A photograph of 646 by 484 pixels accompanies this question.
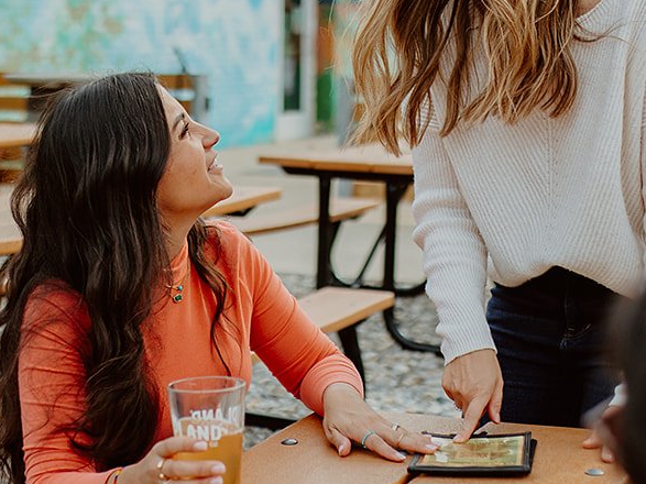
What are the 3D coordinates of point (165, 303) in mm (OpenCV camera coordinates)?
(-244, 95, 2364)

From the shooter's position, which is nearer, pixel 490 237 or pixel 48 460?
pixel 48 460

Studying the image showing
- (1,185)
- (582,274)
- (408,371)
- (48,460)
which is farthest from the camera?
(1,185)

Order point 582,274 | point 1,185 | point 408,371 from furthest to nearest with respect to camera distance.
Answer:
point 1,185 > point 408,371 > point 582,274

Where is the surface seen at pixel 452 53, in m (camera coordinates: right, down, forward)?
(0.22, -0.32, 2.61)

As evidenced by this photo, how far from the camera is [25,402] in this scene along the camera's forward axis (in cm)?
221

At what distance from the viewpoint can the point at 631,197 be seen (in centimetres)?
253

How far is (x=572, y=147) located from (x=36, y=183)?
2.83 ft

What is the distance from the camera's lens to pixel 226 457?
6.38 ft

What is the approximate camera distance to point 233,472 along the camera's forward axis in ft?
6.46

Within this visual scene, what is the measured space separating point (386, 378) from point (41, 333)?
404 cm

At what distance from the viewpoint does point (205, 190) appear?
2.35 metres

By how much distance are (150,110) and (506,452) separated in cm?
75

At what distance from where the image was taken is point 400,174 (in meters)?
6.64

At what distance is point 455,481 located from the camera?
220 centimetres

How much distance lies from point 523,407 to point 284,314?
0.46 m

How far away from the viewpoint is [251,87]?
15.4m

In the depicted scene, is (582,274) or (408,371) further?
(408,371)

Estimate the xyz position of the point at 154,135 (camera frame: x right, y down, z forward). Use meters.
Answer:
(-0.26, -0.16, 2.34)

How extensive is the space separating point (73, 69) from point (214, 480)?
10480 millimetres

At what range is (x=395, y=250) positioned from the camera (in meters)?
7.79

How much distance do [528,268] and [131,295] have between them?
701 millimetres
